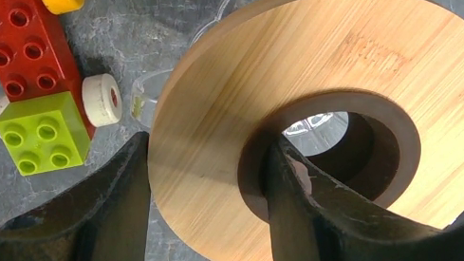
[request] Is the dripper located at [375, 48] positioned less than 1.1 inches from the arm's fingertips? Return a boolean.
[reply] False
